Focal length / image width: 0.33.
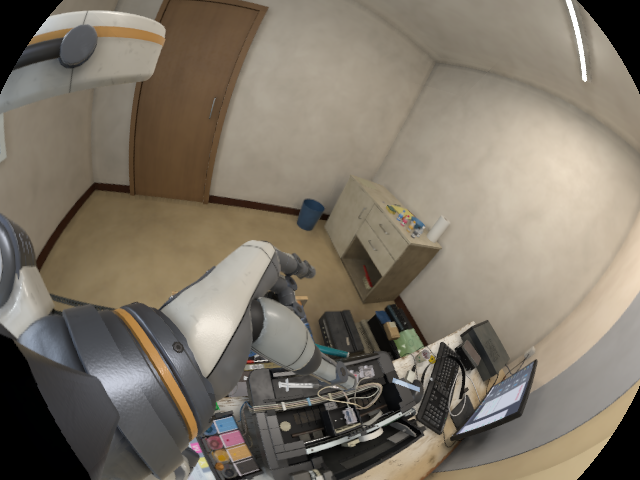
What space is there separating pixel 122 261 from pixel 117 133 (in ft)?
4.314

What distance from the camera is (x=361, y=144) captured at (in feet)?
7.433

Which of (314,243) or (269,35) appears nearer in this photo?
(269,35)

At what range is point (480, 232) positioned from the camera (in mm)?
1391

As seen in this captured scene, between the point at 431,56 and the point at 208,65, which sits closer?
the point at 208,65

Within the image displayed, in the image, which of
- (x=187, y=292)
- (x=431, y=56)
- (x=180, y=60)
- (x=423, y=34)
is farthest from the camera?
(x=431, y=56)

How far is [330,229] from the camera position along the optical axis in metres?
2.482

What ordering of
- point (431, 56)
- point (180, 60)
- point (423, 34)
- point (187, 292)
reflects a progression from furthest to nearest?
point (431, 56) > point (423, 34) > point (180, 60) > point (187, 292)

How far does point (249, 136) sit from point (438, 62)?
7.870ft

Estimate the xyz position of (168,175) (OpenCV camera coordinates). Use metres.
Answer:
(-1.576, -0.671, 1.742)

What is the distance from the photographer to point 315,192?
2.543 m

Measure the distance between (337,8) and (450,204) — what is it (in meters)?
2.175

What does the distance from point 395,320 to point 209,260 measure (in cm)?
155.8

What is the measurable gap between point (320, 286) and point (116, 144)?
8.450ft

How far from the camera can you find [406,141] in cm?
216.5

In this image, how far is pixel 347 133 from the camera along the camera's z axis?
83.67 inches

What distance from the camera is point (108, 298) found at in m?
0.895

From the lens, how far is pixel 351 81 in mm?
1715

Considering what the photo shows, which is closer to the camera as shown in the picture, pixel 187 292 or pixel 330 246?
pixel 187 292

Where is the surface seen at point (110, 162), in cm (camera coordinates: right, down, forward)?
(-222.8, -82.4, 135.0)

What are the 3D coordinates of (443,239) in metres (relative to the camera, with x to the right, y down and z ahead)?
(1.130, -0.005, 1.715)

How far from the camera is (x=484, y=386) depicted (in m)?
0.675

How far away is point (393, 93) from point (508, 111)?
1.276 m
